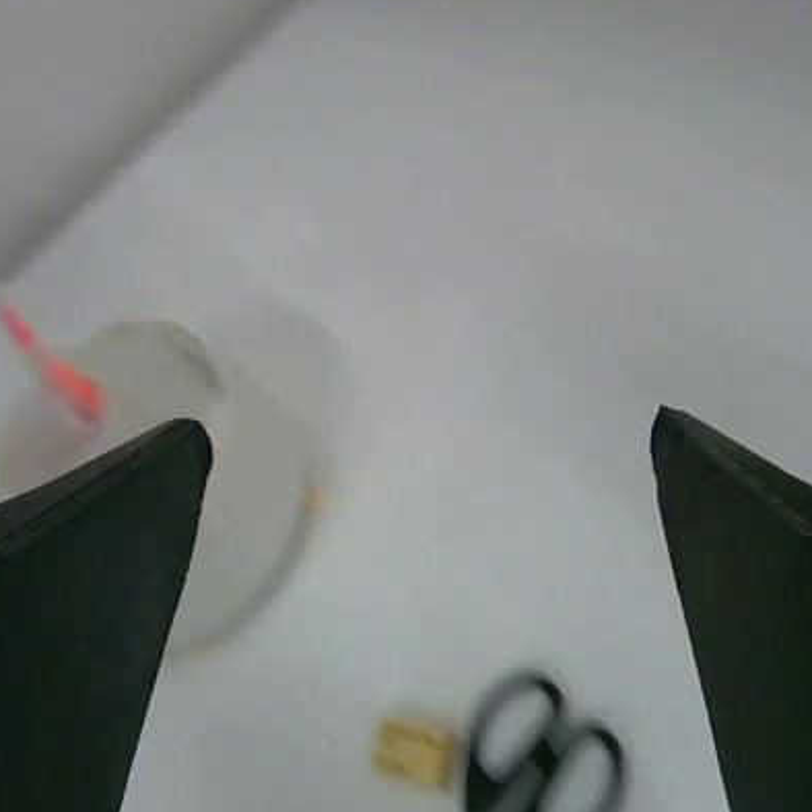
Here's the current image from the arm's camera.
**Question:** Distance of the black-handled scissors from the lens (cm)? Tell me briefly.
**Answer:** It's 32 cm away.

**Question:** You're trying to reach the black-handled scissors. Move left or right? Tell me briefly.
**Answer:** From what I can see, right.

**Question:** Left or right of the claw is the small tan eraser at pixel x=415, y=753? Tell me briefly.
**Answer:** Should be left.

